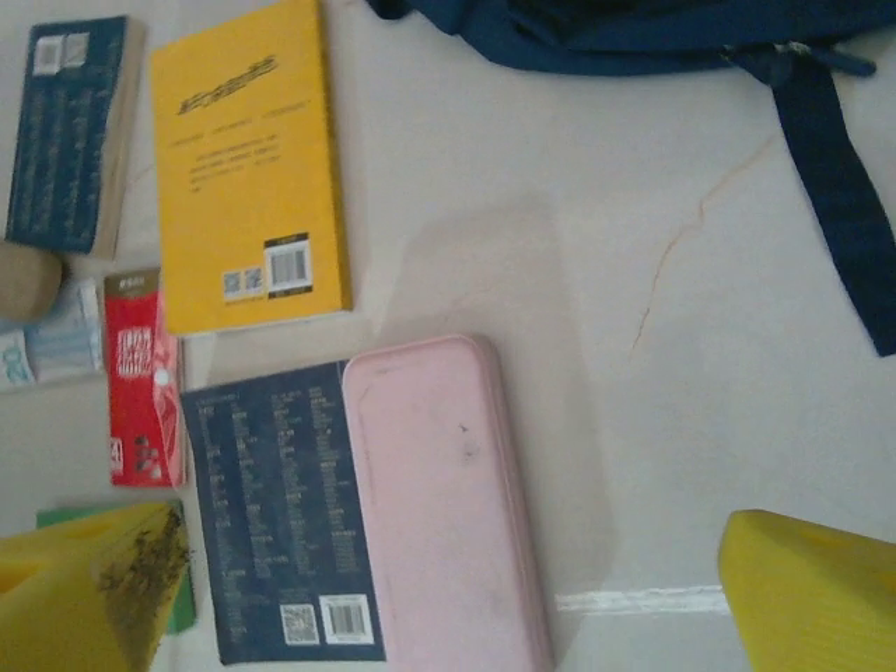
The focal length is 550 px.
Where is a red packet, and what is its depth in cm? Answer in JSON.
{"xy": [144, 353], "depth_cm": 40.6}
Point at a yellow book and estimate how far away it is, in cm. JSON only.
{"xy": [254, 234], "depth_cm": 36.0}
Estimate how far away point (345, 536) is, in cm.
33.7
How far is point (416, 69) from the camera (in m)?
0.34
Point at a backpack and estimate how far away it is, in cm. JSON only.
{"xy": [781, 41], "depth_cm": 24.0}
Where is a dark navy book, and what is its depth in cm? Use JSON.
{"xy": [294, 598], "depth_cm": 34.7}
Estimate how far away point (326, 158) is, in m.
0.34
